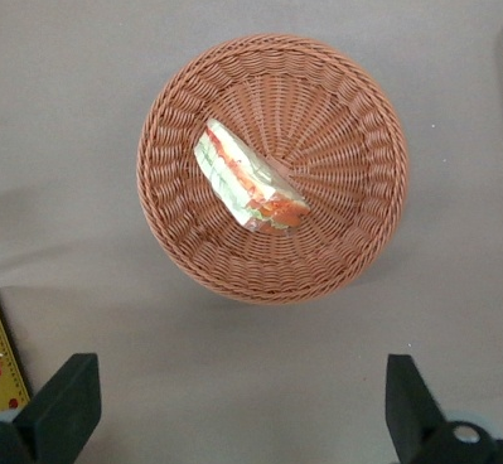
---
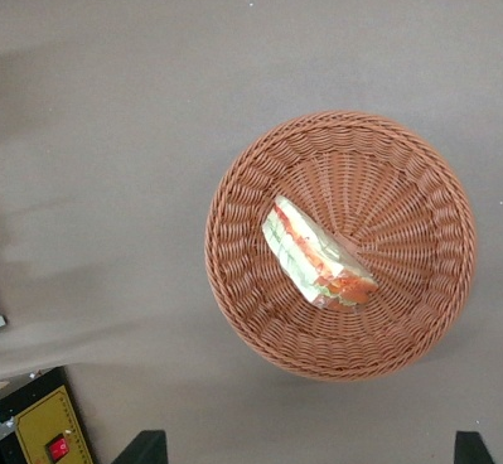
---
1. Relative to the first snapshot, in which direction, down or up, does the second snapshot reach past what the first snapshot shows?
up
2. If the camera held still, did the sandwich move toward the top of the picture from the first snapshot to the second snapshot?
no
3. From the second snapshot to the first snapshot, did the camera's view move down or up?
down
